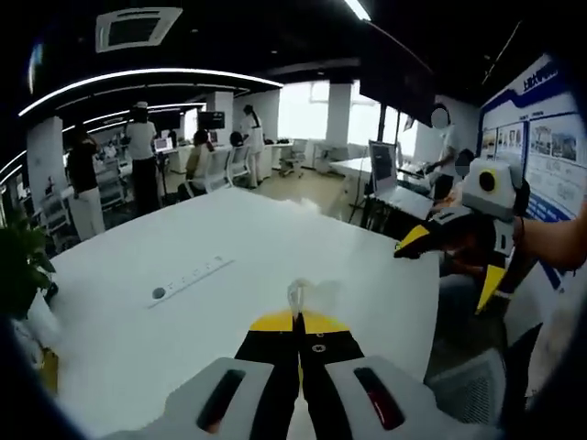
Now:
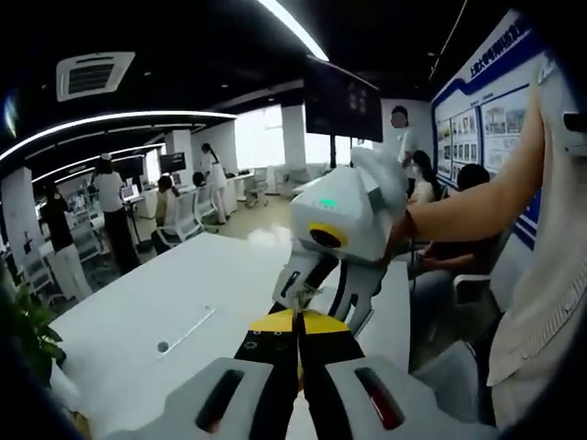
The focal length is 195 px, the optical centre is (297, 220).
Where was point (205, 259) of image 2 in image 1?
[229, 212]
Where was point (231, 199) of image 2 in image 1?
[266, 165]
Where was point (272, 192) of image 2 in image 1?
[309, 166]
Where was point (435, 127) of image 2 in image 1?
[481, 134]
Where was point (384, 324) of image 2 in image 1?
[410, 316]
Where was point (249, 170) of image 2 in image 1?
[289, 140]
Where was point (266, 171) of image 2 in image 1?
[305, 143]
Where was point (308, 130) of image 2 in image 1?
[362, 93]
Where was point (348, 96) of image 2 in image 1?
[404, 72]
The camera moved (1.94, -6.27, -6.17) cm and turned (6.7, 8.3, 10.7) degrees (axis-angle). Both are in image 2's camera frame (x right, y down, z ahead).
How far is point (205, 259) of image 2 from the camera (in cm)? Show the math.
Same point in image 1: (229, 212)
Lens distortion: too large to triangulate
Depth: about 85.3 cm
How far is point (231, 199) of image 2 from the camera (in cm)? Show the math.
Same point in image 1: (266, 165)
Lens distortion: small
With the camera's turn undone = (266, 165) rotated by (-6.7, -8.3, -10.7) degrees = (230, 197)
Shift in y = 197 - 199 = -2 px, too small to triangulate
Depth: about 425.5 cm
